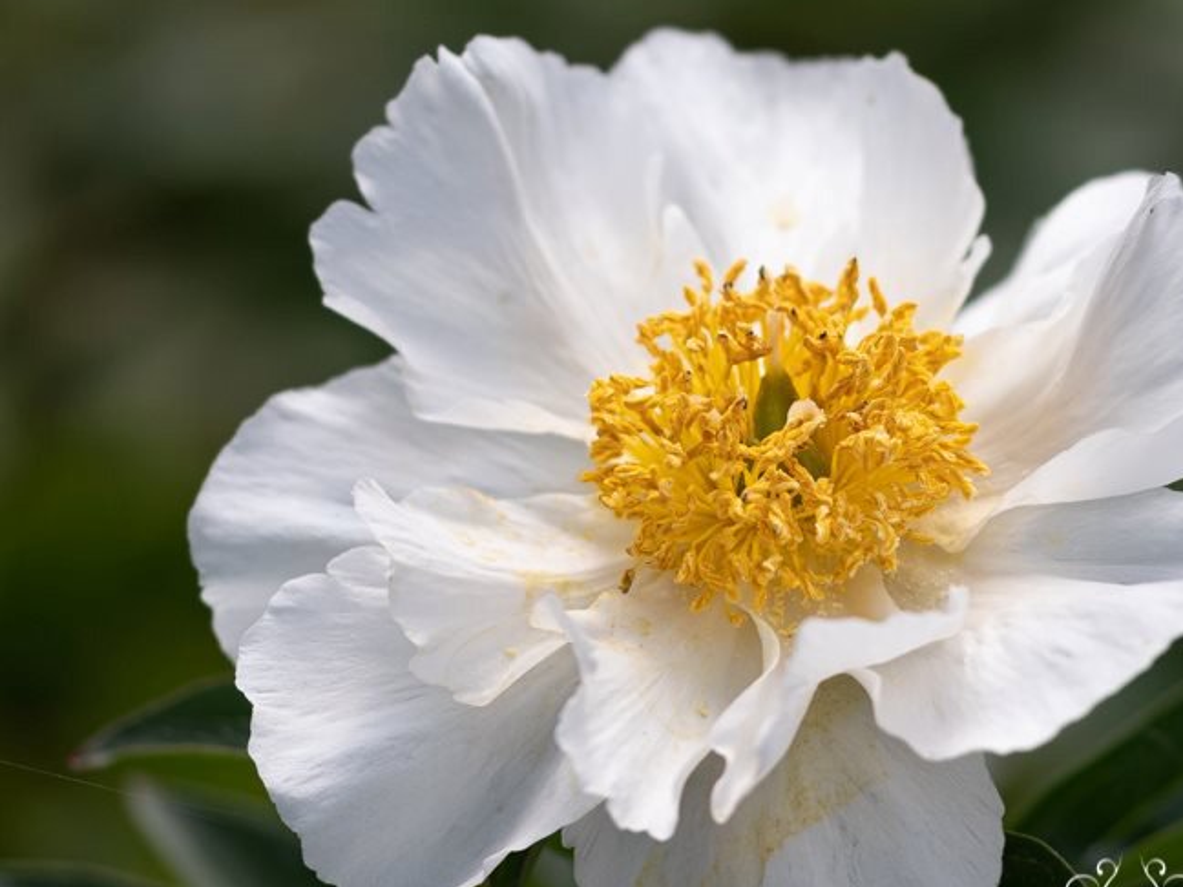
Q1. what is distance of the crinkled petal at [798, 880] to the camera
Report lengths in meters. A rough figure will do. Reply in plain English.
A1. The crinkled petal at [798, 880] has a depth from the camera of 0.35 m.

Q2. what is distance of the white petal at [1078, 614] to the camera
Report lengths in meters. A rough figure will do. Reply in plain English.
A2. The white petal at [1078, 614] has a depth from the camera of 0.35 m.

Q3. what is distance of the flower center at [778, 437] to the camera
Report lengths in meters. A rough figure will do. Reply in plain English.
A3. The flower center at [778, 437] has a depth from the camera of 0.37 m.

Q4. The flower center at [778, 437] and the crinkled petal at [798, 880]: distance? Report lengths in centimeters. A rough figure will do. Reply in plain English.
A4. The direct distance between the flower center at [778, 437] and the crinkled petal at [798, 880] works out to 6 cm.

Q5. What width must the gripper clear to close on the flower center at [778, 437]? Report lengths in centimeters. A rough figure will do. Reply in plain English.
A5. The flower center at [778, 437] measures 4 cm across.

